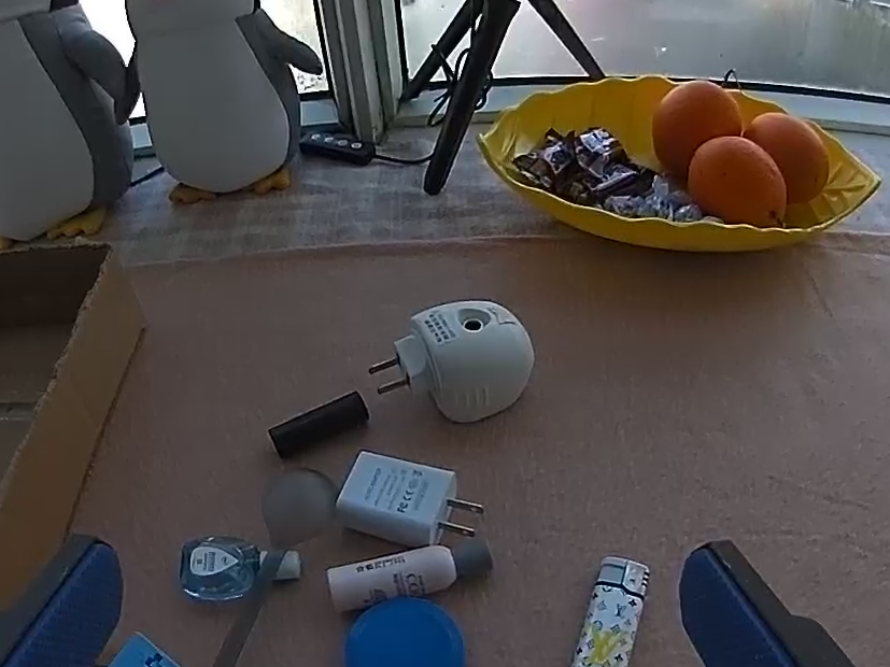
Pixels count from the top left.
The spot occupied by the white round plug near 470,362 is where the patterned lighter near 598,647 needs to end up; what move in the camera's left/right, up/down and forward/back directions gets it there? left by 0.048 m; up by 0.117 m; forward by 0.074 m
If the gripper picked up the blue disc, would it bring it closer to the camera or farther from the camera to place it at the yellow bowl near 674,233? farther
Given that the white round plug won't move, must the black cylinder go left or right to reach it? right
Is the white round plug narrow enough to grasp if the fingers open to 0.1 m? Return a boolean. true
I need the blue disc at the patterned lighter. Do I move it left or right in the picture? right
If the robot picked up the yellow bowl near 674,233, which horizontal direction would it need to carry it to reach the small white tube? left
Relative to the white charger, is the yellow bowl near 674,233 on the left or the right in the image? right
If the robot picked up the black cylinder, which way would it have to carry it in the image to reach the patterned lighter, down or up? down
